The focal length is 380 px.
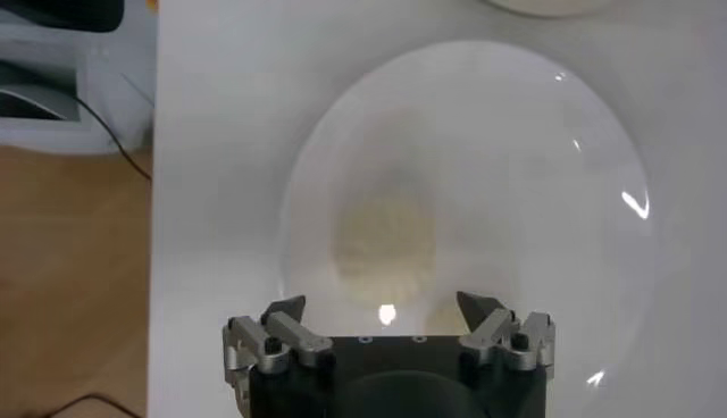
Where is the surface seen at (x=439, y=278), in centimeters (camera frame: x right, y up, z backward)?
(5.8, -5.0, -29.9)

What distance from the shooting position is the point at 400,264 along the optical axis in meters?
0.29

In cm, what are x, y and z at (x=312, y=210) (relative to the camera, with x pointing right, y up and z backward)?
(-3.9, 0.4, -27.1)

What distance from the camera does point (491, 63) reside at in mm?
285

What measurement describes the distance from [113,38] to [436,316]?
78.5cm

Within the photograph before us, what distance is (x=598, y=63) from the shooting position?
12.84 inches

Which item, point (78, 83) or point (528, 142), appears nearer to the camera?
point (528, 142)

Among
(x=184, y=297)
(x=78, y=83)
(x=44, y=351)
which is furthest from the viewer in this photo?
(x=44, y=351)

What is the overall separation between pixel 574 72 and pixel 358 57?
7.48 inches

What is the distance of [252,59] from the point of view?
10.75 inches

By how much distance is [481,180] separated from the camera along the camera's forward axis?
0.993 ft

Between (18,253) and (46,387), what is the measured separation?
35.3 centimetres

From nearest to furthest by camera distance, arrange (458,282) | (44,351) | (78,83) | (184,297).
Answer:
(184,297)
(458,282)
(78,83)
(44,351)

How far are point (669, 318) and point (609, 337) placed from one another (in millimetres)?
82

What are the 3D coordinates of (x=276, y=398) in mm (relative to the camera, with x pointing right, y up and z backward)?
(-31, -64, -130)

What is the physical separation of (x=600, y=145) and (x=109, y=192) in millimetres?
1088

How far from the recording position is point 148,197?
0.98m

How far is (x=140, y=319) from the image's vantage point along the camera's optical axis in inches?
39.31

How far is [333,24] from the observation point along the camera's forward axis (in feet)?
0.93

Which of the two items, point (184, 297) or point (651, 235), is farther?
point (651, 235)

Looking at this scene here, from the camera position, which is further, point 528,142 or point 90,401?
point 90,401

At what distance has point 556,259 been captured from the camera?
31.8cm

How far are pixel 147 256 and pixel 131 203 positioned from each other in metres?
0.14
